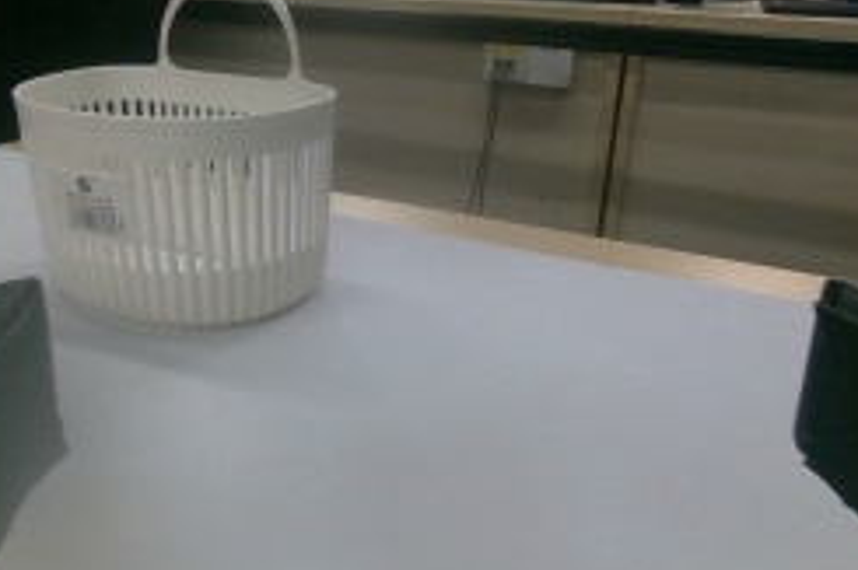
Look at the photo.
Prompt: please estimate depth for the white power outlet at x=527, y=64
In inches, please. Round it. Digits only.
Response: 57

